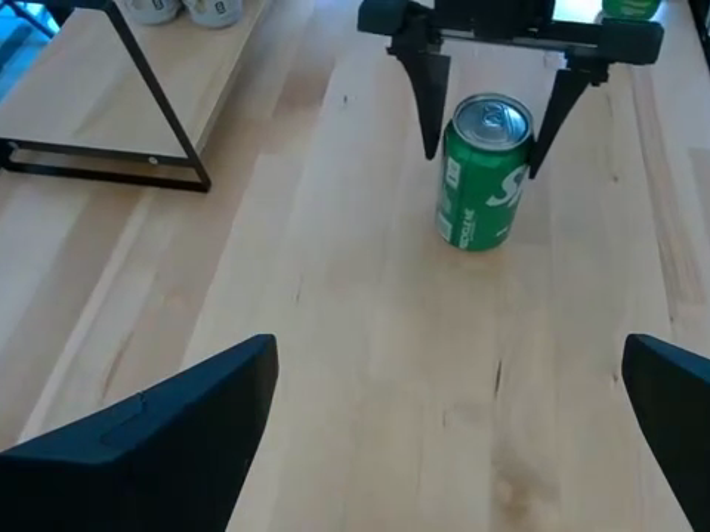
**Vertical misalignment, gripper frame, to the green can near (487, 138): how much and which way?**
up: 3.0 cm

**The green can near (487, 138) sits on which side of the fingers, left or right?**
right

**What advance is still needed to bring the fingertips level with the green can near (487, 138)?**
around 23.2 cm

